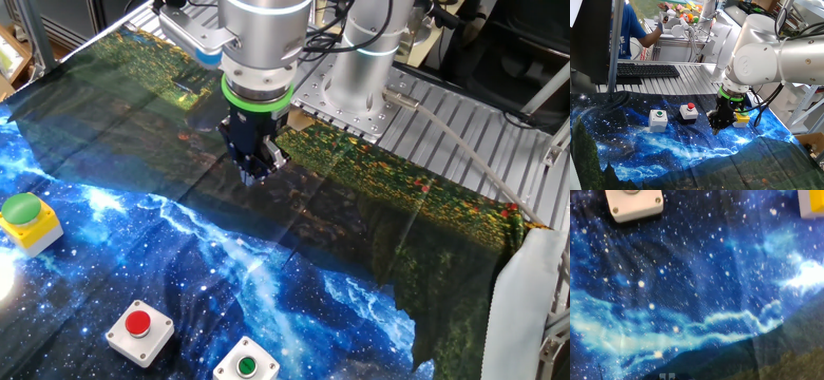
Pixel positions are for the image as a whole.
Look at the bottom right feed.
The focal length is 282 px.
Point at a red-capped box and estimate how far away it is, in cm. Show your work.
Location: (634, 204)
Edge pixels: (609, 206), (663, 206)
Apparent size = 663 - 609 = 54 px
True size ~ 7.2 cm
Distance from the camera = focal length * true size / apparent size = 282 * 7.2 / 54 = 37.6 cm
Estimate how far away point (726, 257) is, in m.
0.45
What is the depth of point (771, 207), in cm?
44.7
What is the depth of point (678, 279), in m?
0.44
